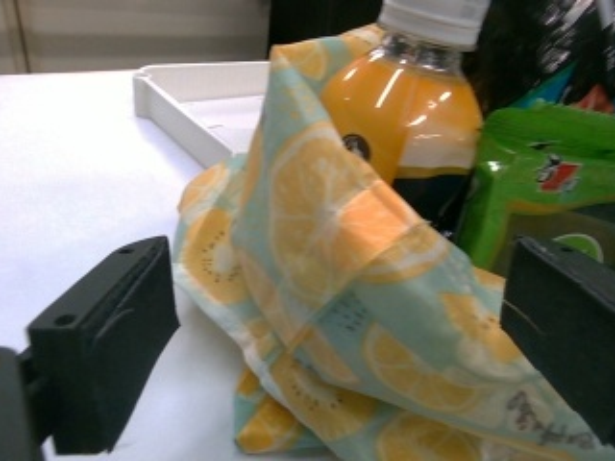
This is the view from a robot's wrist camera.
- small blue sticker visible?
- no
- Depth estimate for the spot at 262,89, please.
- about 48.7 cm
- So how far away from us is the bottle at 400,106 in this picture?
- about 13.2 cm
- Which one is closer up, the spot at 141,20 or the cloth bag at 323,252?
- the cloth bag at 323,252
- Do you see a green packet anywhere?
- yes
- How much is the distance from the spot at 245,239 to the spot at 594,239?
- about 12.9 cm
